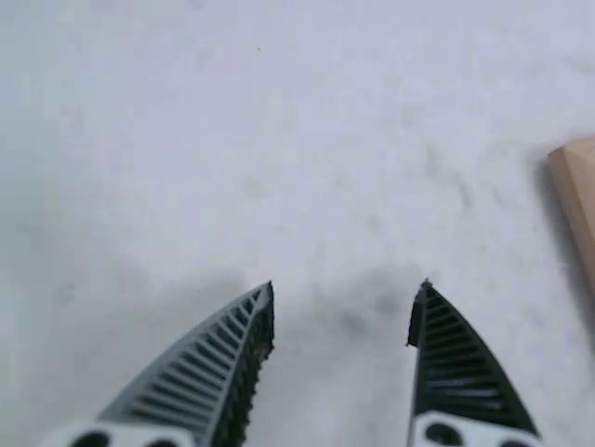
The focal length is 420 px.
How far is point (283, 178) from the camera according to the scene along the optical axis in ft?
0.477

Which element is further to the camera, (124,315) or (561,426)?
(124,315)

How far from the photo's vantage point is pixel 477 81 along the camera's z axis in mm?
141

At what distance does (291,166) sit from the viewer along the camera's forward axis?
0.477 feet

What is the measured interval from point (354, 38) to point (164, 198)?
0.088 metres

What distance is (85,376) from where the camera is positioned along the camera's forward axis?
146 mm

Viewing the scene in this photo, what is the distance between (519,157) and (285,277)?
8.5 centimetres

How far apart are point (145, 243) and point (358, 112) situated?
0.287 feet

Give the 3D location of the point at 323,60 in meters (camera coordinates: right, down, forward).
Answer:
(0.009, -0.058, 0.148)

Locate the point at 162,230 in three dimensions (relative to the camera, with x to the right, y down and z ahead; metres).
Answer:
(-0.048, 0.002, 0.149)

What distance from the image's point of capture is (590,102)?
135mm

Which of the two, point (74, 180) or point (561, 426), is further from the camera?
point (74, 180)

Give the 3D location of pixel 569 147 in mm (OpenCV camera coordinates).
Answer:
(81, -23, 126)

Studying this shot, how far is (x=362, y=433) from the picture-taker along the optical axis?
13.2 centimetres

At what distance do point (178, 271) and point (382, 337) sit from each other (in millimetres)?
72

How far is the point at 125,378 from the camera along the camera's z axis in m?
0.144

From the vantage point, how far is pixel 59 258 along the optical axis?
0.501 feet

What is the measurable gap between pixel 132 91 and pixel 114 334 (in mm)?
88

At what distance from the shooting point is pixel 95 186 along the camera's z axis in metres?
0.154

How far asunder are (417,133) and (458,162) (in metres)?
0.016
